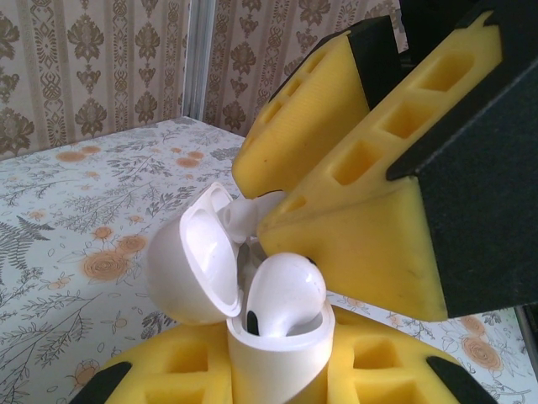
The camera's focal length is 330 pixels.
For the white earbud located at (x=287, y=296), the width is 1.6 centimetres.
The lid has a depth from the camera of 6.6 centimetres.
